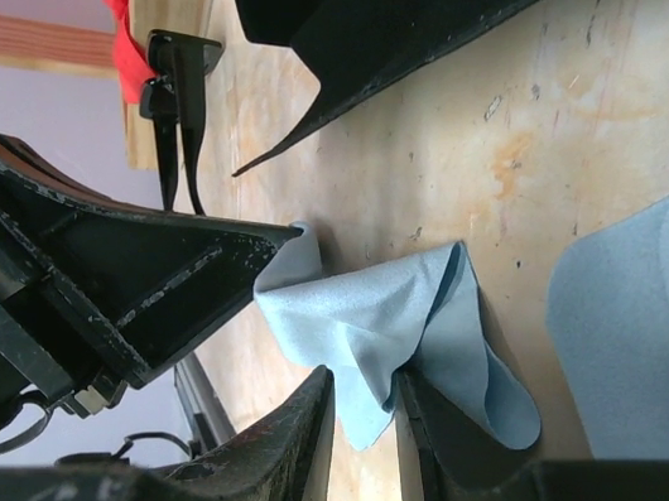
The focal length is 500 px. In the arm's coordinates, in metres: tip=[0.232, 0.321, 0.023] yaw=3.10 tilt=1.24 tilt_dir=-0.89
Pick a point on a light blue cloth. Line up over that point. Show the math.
Light blue cloth: at (384, 316)
Spot straight below the gripper: (367, 374)
Gap right in the picture ≈ 0.012 m
Gap up in the picture ≈ 0.019 m
Picture right, in the arm's axes = (cos(yaw), sin(yaw)) = (cos(3.10), sin(3.10)) = (-0.999, 0.042)
Picture up, in the arm's axes = (-sin(yaw), cos(yaw)) = (-0.042, -0.999)
Move = gap right × picture right + gap up × picture up = 0.012 × (-0.999, 0.042) + 0.019 × (-0.042, -0.999) = (-0.013, -0.018) m
Goal = tip + move = (0.232, 0.321) + (-0.013, -0.018) = (0.219, 0.303) m
Length of the move = √((-0.013)² + (-0.018)²) = 0.022 m
Lined up to begin with (within 0.02 m)? 0.022 ≥ 0.02, so no
